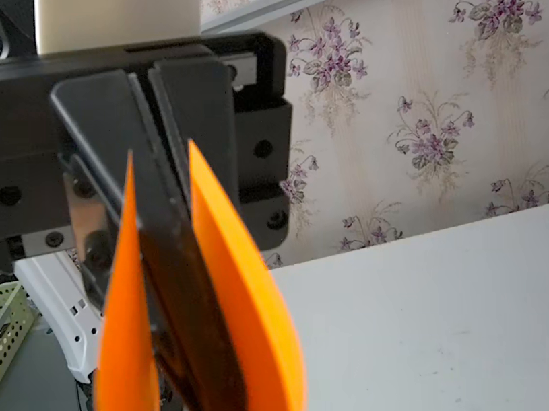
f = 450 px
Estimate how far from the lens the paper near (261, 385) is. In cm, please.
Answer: 7.7 cm.
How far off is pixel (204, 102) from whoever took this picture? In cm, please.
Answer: Roughly 10.5 cm from the viewpoint.
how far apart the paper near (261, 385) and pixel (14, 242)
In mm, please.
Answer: Close to 106 mm.
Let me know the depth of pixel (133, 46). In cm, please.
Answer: Roughly 13.3 cm.
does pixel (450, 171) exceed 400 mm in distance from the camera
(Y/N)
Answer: Y
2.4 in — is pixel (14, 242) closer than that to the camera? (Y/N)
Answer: N
